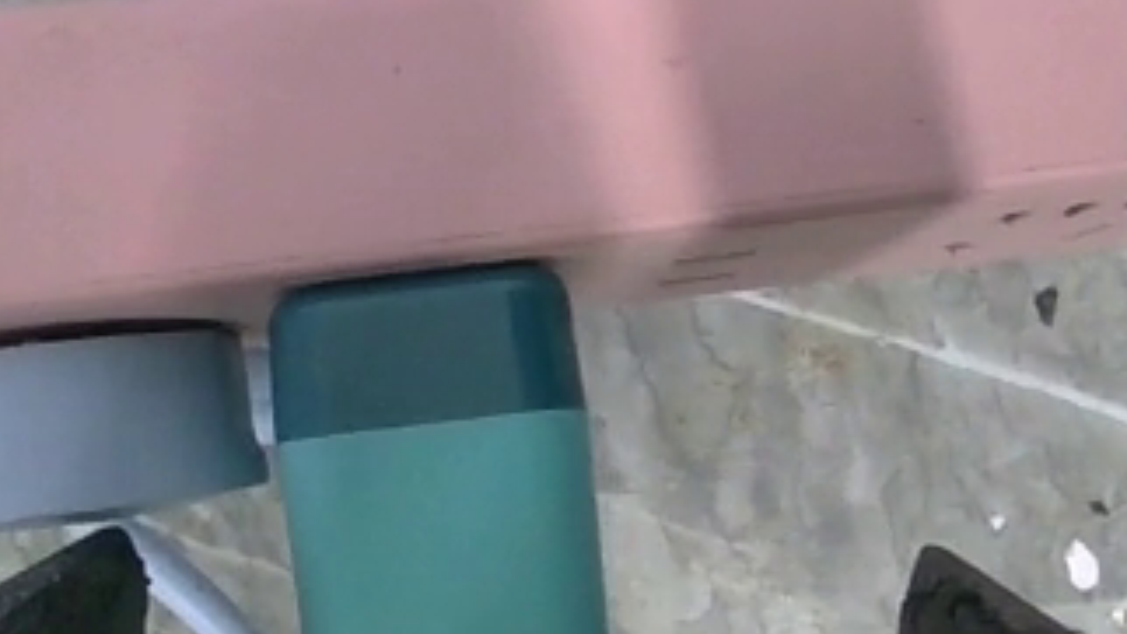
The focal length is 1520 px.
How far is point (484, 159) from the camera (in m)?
0.128
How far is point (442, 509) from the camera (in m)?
0.126
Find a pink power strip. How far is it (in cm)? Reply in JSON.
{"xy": [1016, 78], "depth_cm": 13.1}
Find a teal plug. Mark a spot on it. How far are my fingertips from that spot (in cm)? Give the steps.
Where the fingertips would meet: at (522, 572), depth ≈ 14.9 cm
Teal plug: at (439, 488), depth ≈ 12.6 cm
Forward = object depth − fingertip depth = 12.6 − 14.9 = -2.3 cm
Right of the fingertips ≈ -0.6 cm
Down from the fingertips ≈ -1.0 cm
Straight-line distance = √(forward² + right² + down²) = √((-2.3)² + (-0.6)² + (-1.0)²) = 2.6 cm
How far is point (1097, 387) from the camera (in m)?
0.239
